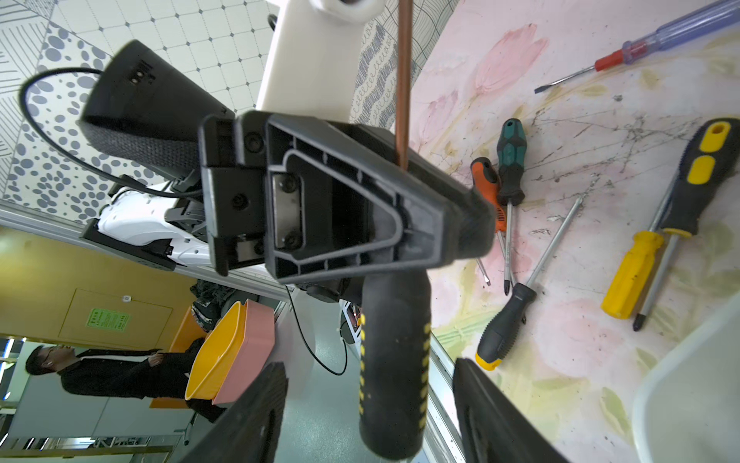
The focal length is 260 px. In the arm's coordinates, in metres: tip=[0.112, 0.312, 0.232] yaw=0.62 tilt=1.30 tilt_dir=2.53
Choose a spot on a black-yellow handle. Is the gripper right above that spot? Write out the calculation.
Black-yellow handle: at (394, 360)
Going straight down, the gripper lands at: (367, 374)
Gap right in the image ~ 0.016 m
Gap up in the image ~ 0.002 m
Image right, in the arm's axes = (cos(yaw), sin(yaw)) = (cos(0.62), sin(0.62)) = (0.814, 0.581)
Image up, in the arm's axes = (-sin(yaw), cos(yaw)) = (-0.581, 0.814)
Move = gap right * image right + gap up * image up = 0.016 * (0.814, 0.581) + 0.002 * (-0.581, 0.814) = (0.012, 0.011) m
Goal = tip + move = (0.112, 0.312) + (0.012, 0.011) = (0.124, 0.323) m
Length of the move = sqrt(0.012**2 + 0.011**2) = 0.016 m
Lined up (within 0.02 m)? 0.016 < 0.02, so yes
